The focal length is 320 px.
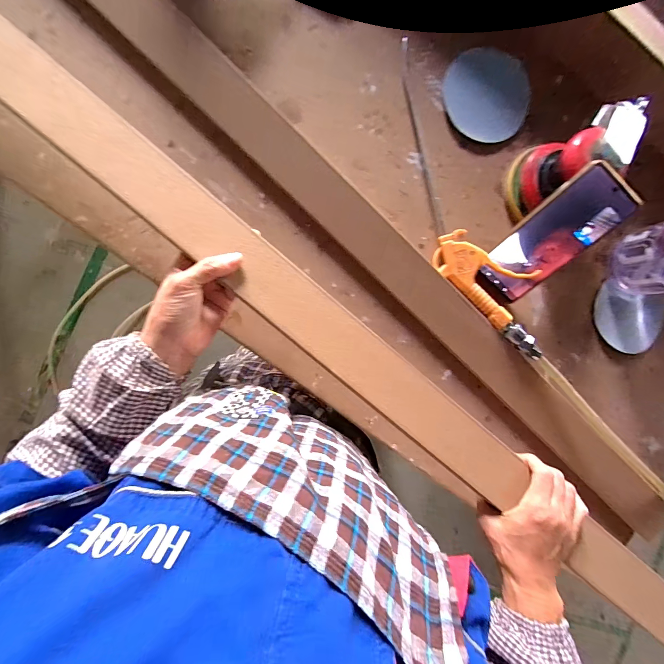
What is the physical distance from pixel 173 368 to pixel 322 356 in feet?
0.46

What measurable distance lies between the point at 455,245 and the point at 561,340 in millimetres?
219

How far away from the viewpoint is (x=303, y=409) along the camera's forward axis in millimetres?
440

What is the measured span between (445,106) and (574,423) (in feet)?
1.46

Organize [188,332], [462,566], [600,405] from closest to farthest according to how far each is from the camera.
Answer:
[462,566] → [188,332] → [600,405]

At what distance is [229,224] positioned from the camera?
31.1 cm

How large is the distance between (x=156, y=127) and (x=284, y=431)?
14.48 inches

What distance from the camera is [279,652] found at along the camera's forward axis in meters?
0.14

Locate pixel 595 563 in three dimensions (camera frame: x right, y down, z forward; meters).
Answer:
(0.308, 0.271, 0.377)

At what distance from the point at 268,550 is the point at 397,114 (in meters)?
0.47

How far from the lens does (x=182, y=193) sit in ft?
0.99

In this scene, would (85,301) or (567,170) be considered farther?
(85,301)

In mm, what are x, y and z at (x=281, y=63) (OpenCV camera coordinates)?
(-60, -316, 379)

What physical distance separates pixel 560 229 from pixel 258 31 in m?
0.42

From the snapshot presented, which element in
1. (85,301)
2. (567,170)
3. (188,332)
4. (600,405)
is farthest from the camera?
(85,301)

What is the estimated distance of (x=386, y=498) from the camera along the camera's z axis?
0.831ft

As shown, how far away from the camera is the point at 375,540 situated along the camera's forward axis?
202mm

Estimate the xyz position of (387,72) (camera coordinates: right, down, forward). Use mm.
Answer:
(69, -324, 402)

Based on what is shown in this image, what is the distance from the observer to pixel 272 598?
15.9cm

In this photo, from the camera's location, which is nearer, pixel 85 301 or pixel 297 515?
pixel 297 515

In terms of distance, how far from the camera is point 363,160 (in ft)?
1.33

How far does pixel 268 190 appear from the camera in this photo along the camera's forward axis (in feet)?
1.28

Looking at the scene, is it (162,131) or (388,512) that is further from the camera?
(162,131)
